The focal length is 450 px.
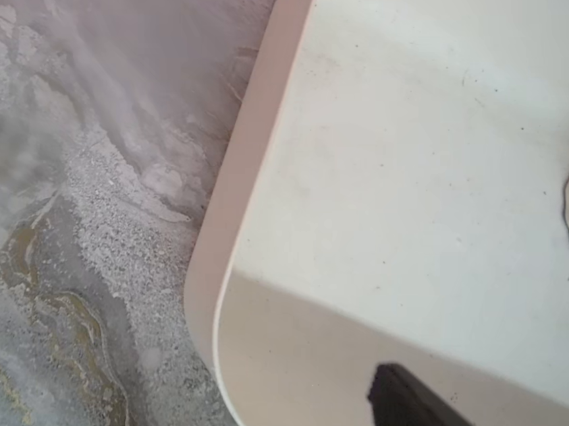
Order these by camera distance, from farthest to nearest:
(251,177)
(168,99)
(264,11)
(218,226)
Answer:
1. (264,11)
2. (168,99)
3. (218,226)
4. (251,177)

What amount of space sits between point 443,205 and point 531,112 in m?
0.099

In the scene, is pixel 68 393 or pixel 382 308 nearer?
pixel 68 393

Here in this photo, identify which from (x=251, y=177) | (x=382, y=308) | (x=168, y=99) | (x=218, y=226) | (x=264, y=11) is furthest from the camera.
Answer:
(x=382, y=308)

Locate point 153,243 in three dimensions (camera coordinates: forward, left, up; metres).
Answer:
(0.254, 0.074, -0.017)

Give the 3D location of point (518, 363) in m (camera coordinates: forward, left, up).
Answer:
(0.375, -0.144, -0.088)

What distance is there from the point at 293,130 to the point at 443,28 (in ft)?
0.408

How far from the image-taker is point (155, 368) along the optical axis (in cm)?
25.9

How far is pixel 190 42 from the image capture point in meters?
0.258

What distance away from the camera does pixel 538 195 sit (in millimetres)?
383

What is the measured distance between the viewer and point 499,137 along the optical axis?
1.199 ft

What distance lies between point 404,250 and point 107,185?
0.636ft

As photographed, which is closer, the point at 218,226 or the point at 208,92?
the point at 218,226

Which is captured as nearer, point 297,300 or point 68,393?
point 68,393

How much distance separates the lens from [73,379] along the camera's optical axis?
237 mm

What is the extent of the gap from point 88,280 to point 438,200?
231 mm

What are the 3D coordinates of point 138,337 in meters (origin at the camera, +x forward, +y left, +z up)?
(0.253, 0.082, -0.065)

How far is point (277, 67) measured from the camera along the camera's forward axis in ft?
0.735

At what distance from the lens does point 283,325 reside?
29.1 cm

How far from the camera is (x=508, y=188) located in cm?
37.0

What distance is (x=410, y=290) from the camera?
0.334 metres

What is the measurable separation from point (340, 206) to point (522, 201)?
142 mm

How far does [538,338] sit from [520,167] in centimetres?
10.8
